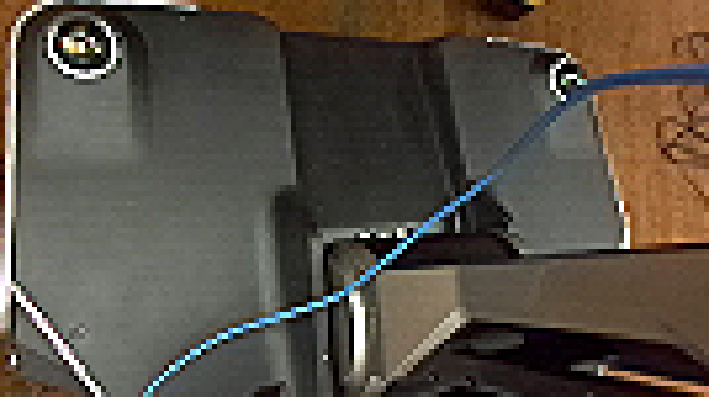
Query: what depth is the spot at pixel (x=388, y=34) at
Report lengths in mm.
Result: 860 mm
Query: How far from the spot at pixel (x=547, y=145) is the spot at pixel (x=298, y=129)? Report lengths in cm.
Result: 30.2 cm
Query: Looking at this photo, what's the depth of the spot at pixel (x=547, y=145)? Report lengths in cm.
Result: 57.9 cm
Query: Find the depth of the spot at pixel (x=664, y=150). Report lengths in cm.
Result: 111.7 cm
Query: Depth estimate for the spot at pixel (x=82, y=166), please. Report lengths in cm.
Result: 39.1 cm
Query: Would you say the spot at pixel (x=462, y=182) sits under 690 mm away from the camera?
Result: yes
